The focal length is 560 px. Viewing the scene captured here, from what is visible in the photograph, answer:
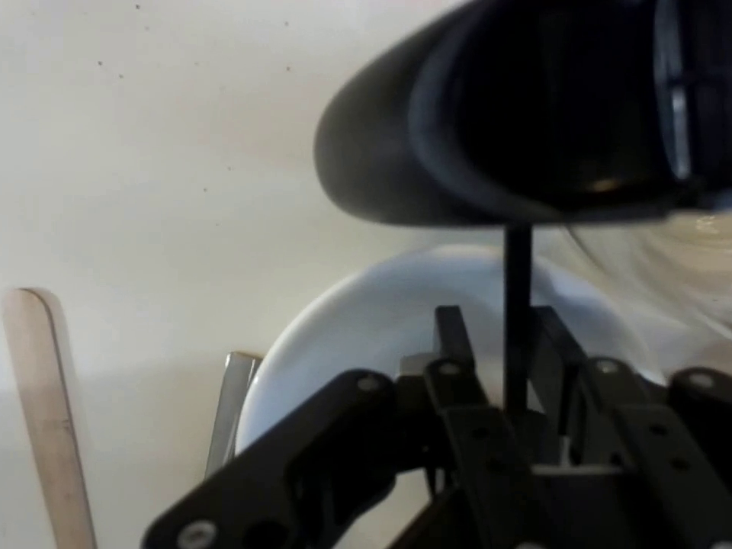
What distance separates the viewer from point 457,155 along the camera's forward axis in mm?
64

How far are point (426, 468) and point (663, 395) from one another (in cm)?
5.5

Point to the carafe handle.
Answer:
(553, 115)

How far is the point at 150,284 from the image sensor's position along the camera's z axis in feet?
0.640

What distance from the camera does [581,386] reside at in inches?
4.76

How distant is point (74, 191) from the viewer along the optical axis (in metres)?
0.190

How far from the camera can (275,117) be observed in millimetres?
183

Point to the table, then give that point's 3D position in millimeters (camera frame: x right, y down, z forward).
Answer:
(119, 214), at (-82, -20, 191)

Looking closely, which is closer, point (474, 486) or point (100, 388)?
point (474, 486)

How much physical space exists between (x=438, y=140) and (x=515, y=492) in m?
0.051

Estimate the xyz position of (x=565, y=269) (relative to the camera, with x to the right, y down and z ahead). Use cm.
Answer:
(6.3, -0.2, 17.3)

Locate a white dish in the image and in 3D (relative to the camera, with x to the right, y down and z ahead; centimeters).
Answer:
[354,335], at (-0.4, 2.1, 18.8)

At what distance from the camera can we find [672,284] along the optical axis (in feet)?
0.626

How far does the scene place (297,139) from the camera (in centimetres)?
18.4

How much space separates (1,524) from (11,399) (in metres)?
0.050

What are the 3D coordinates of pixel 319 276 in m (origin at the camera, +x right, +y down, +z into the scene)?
(-0.016, 0.001, 0.193)

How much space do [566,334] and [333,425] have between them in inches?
2.81

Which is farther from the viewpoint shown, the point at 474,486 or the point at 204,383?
the point at 204,383

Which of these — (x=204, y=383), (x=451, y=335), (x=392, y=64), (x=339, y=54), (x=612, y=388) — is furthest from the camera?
(x=204, y=383)

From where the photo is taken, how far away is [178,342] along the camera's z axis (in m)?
0.199
